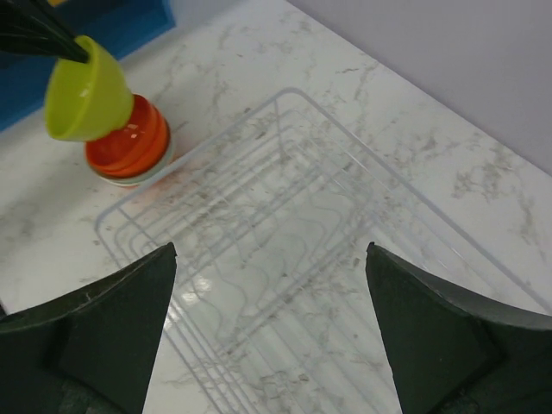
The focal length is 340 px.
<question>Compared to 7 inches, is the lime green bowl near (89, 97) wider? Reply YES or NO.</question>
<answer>NO</answer>
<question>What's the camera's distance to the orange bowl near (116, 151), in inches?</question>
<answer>16.4 inches</answer>
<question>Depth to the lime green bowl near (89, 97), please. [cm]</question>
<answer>32.0 centimeters</answer>
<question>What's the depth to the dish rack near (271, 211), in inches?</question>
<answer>19.6 inches</answer>
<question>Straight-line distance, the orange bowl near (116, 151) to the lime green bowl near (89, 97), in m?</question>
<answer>0.106 meters</answer>
